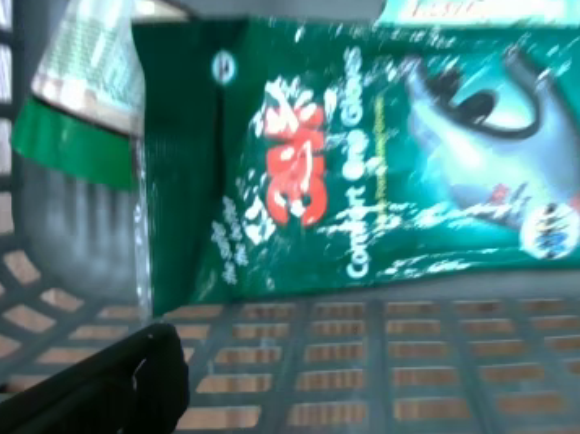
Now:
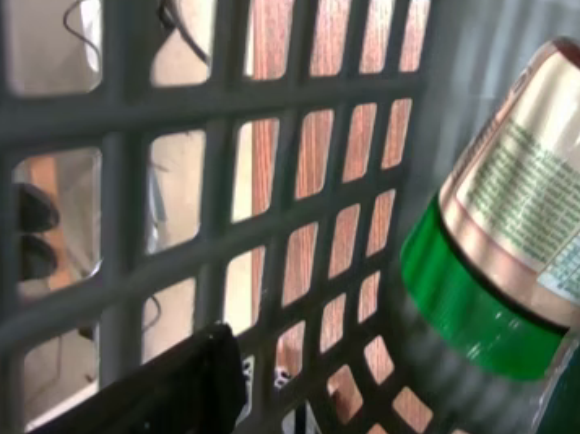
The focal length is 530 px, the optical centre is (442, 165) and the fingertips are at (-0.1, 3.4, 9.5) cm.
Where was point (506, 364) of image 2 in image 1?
[99, 169]
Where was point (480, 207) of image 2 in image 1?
[52, 66]
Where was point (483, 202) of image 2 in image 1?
[54, 62]
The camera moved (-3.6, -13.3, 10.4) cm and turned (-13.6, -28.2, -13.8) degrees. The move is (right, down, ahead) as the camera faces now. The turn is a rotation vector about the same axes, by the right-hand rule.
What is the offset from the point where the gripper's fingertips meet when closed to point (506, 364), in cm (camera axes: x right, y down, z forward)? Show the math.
In image 1: (99, 169)
Lens distortion: small
With the camera's turn undone = (99, 169) rotated by (13.6, 28.2, 13.8) degrees = (413, 6)
Disparity in y = 6 - 364 = -358 px
Pixels from centre = 6 - 165 = -159 px
Depth = (focal length * move down - pixels from centre * move ahead) / disparity = (530 * (-13.3) - (-159) * 10.4) / (-358) = (-7049 - (-1653.6)) / (-358) = -5395.4 / (-358) = 15.1 cm
Right of the camera = (x - centre x) * depth / focal length = (506 - 442) * 15.1 / 530 = 1.8 cm
Down from the camera = (y - centre y) * depth / focal length = (364 - 165) * 15.1 / 530 = 5.7 cm
From the fingertips = (right, down, depth) - fingertips = (1.8, 5.7, 15.1) - (-0.1, 3.4, 9.5) = (1.9, 2.3, 5.6) cm
Would the fingertips close on that exact spot? no
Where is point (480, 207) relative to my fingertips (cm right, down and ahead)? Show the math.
In image 1: (52, 66)
Lens distortion: small
With the camera's turn undone = (52, 66) rotated by (13.6, 28.2, 13.8) degrees = (392, -95)
Disparity in y = -95 - 207 = -302 px
Pixels from centre = -95 - 165 = -260 px
Depth = (focal length * move down - pixels from centre * move ahead) / disparity = (530 * (-13.3) - (-260) * 10.4) / (-302) = (-7049 - (-2704)) / (-302) = -4345 / (-302) = 14.4 cm
Right of the camera = (x - centre x) * depth / focal length = (480 - 442) * 14.4 / 530 = 1.0 cm
Down from the camera = (y - centre y) * depth / focal length = (207 - 165) * 14.4 / 530 = 1.1 cm
From the fingertips = (right, down, depth) - fingertips = (1.0, 1.1, 14.4) - (-0.1, 3.4, 9.5) = (1.1, -2.3, 4.9) cm
Would the fingertips close on that exact spot? no
